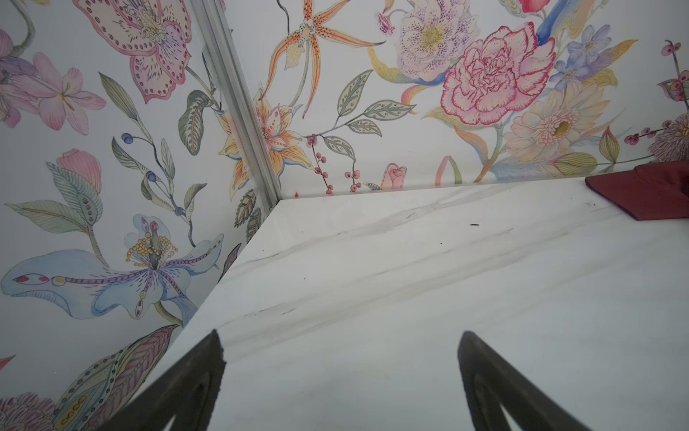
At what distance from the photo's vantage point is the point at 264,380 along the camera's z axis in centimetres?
21.7

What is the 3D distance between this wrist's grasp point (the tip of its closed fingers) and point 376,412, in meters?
0.13

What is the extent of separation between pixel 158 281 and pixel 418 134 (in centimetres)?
46.5

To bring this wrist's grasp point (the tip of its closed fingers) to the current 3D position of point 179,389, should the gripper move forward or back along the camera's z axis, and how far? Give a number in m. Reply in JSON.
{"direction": "back", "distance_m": 0.024}

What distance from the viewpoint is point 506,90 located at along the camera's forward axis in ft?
1.29

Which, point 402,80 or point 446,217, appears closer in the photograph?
point 446,217

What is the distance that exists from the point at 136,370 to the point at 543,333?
1.429 feet

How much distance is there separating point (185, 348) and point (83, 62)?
0.994ft

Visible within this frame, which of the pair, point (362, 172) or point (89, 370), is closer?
point (89, 370)

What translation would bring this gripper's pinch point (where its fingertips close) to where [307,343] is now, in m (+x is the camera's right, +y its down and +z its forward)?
(-0.033, 0.074, 0.145)

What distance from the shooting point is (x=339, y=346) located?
0.23 m

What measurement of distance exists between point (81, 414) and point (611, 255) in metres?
0.57

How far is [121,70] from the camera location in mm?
287

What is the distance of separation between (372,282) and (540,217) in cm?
25.0

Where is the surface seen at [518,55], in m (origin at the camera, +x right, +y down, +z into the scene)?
(0.273, -0.220, 0.369)

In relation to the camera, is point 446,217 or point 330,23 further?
point 330,23

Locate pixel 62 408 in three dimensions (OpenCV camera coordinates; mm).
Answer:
(-262, 175, 226)

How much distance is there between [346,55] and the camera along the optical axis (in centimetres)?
41.3

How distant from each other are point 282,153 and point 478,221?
1.288 ft

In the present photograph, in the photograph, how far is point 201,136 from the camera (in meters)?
0.40

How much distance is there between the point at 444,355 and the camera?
20.8 centimetres

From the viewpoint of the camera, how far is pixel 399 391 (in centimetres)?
19.2

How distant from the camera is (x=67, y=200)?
237 mm

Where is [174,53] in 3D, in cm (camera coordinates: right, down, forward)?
(-24.7, -21.6, 35.7)

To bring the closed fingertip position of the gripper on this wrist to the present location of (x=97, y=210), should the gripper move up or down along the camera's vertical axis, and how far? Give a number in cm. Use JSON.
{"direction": "up", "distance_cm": 5.0}

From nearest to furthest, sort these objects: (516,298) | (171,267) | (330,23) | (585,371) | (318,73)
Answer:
(585,371) → (516,298) → (171,267) → (330,23) → (318,73)

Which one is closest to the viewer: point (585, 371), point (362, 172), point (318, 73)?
point (585, 371)
